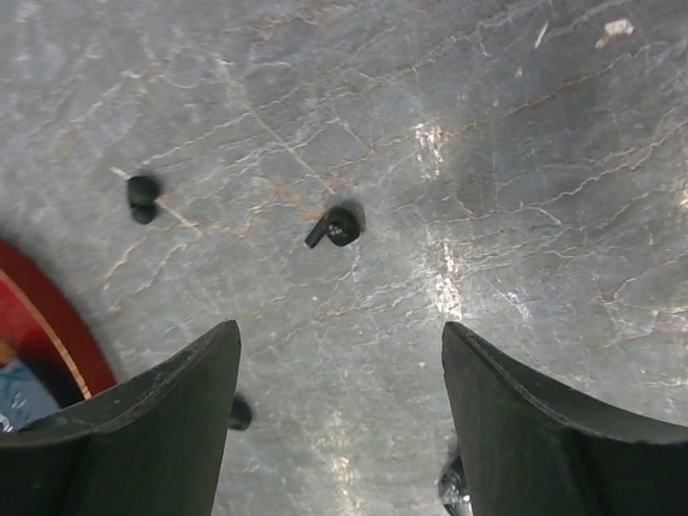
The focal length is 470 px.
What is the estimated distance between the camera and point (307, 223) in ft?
0.753

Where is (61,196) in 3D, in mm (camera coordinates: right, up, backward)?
(-183, 40, -304)

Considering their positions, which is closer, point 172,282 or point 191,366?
point 191,366

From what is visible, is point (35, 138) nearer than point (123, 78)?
No

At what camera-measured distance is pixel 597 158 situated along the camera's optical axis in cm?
16.7

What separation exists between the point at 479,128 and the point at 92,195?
23.5 centimetres

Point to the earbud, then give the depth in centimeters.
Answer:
[340,226], 21.2 centimeters

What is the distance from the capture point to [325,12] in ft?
0.628

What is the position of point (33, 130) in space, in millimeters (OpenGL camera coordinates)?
(-195, 80, -295)

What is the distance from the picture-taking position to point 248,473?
0.318 m

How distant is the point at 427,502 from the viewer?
10.09 inches

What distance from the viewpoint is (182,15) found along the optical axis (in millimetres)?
220

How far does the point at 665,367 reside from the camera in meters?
0.180

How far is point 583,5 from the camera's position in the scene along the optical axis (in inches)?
6.06

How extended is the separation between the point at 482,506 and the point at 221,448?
0.225 feet

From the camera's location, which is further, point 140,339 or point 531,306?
point 140,339

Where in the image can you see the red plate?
[12, 302]

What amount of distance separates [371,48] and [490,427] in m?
0.151

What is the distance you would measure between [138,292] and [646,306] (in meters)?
0.278
